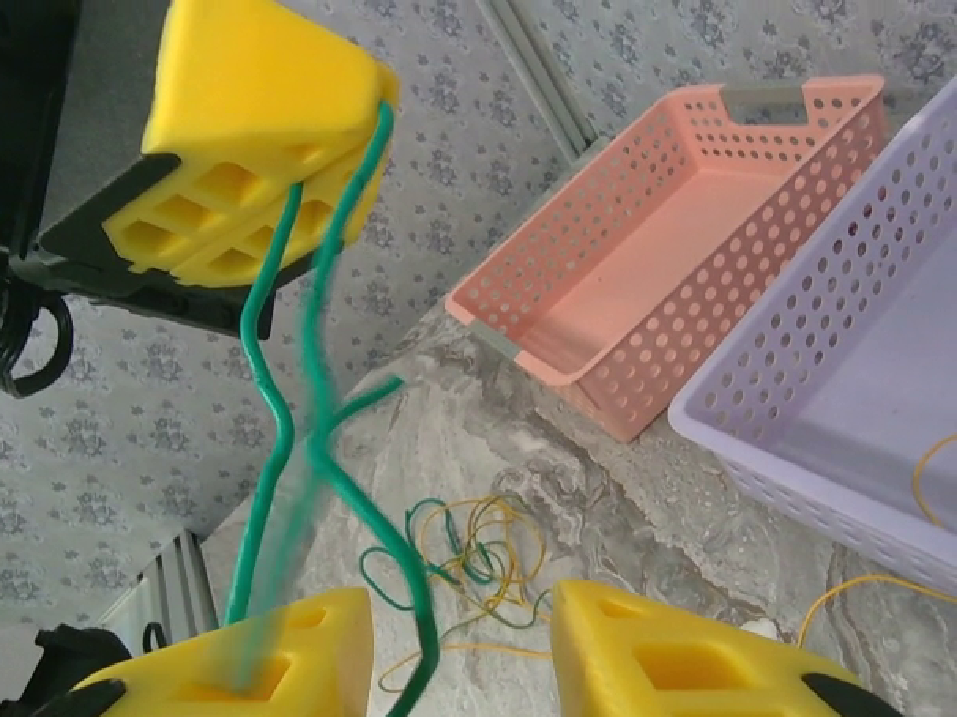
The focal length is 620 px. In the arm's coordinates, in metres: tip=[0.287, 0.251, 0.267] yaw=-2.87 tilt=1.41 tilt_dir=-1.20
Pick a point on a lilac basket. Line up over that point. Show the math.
Lilac basket: pixel (831, 363)
Where the gripper would land: below the image
Gap right in the image: about 0.118 m
Gap up in the image: about 0.242 m
Image right, in the arm's axes = (cos(yaw), sin(yaw)) = (cos(-2.87), sin(-2.87)) = (-0.963, -0.268)
Image up, in the arm's axes = (-sin(yaw), cos(yaw)) = (0.268, -0.963)
Move = gap right * image right + gap up * image up = 0.118 * (-0.963, -0.268) + 0.242 * (0.268, -0.963) = (-0.049, -0.265) m
Target = tip + move = (0.287, 0.251) + (-0.049, -0.265) = (0.238, -0.014) m
Distance to move = sqrt((-0.049)^2 + (-0.265)^2) = 0.269 m
Already lined up (within 0.02 m)? 0.269 >= 0.02, so no
